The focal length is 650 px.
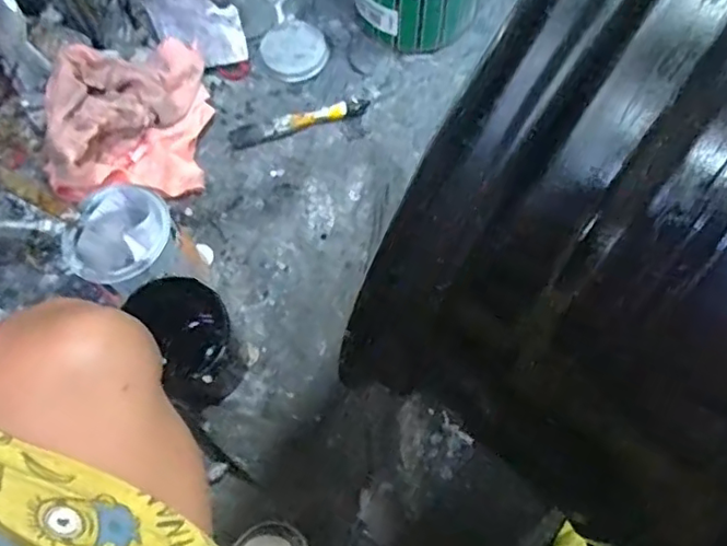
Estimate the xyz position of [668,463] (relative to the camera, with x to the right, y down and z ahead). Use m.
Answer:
(0.156, 0.098, 0.329)

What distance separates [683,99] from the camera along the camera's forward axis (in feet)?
0.985

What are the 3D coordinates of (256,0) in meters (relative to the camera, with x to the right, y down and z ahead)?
(-0.147, -0.371, 0.898)

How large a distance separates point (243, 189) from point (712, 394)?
60.9 cm

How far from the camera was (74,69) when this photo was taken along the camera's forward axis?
741mm

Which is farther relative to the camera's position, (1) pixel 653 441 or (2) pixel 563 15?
(1) pixel 653 441

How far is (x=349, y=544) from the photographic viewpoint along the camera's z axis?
2.172 feet

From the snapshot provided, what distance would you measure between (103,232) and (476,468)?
1.510 ft

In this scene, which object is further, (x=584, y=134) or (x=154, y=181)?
(x=154, y=181)

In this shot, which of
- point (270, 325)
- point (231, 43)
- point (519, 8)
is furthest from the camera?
point (231, 43)

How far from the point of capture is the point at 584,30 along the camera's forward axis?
0.298 meters

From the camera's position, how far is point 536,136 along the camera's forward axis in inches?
12.28

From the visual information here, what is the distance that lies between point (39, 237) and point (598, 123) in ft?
2.193

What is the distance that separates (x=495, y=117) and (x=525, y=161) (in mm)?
27

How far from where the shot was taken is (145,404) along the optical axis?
0.333 metres

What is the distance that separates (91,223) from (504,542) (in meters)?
0.532

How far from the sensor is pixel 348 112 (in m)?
0.841

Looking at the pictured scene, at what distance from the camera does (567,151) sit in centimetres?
31.4

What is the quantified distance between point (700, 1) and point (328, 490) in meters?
0.548

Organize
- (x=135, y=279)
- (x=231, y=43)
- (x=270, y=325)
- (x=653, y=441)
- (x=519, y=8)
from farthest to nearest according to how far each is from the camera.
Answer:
(x=231, y=43), (x=270, y=325), (x=135, y=279), (x=653, y=441), (x=519, y=8)

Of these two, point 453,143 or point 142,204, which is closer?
point 453,143

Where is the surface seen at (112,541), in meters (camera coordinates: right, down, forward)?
(-0.123, 0.131, 0.310)

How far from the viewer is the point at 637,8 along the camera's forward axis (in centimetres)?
30.2
